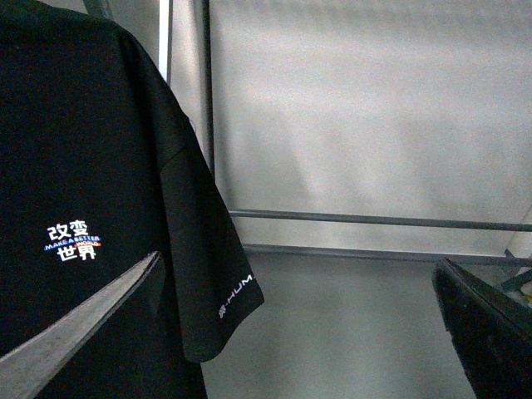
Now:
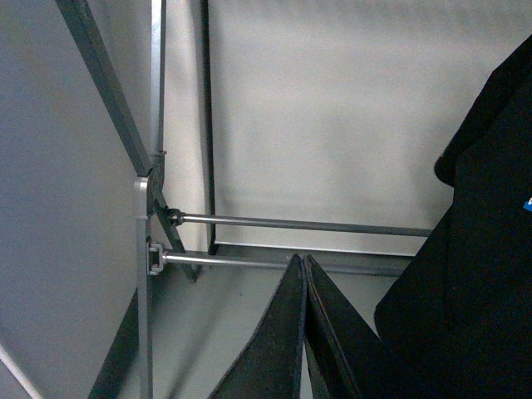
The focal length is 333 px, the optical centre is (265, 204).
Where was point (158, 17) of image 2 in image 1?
[165, 22]
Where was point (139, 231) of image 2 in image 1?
hidden
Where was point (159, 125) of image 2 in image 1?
hidden
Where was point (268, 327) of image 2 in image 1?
on the gripper
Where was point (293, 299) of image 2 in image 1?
on the gripper
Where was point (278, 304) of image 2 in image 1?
on the gripper
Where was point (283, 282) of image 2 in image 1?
on the gripper
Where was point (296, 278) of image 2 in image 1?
on the gripper
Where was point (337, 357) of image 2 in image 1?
on the gripper
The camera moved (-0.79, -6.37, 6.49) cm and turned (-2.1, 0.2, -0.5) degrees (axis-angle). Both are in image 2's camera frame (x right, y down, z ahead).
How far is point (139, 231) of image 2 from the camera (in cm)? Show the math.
Match in image 1: hidden, so can't triangulate
Depth ≈ 81.3 cm
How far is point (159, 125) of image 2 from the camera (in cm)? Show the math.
Match in image 1: hidden, so can't triangulate
Depth ≈ 83.9 cm
